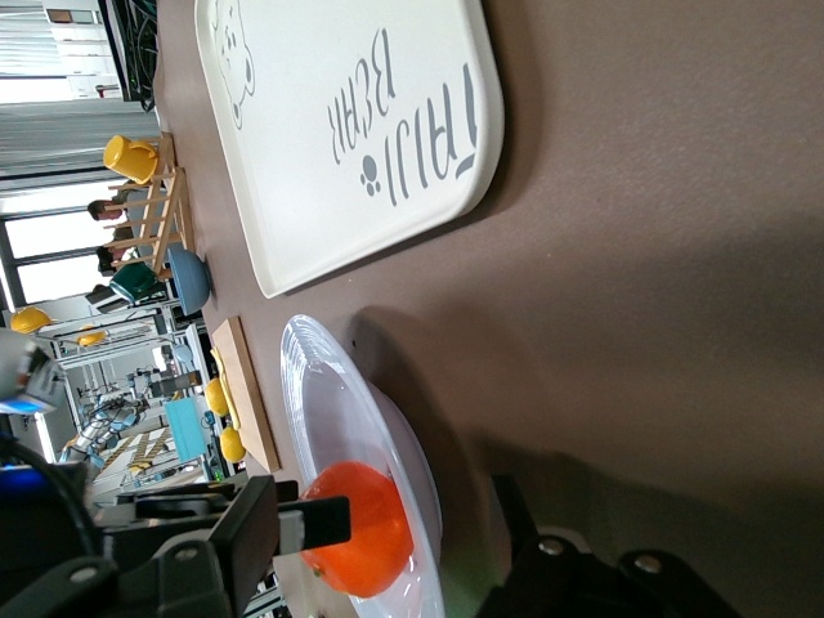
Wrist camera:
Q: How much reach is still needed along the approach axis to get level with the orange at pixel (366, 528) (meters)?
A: I'd say 0.072 meters.
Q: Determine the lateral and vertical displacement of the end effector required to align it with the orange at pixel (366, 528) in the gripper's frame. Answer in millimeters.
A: Move 12 millimeters to the left and 55 millimeters down.
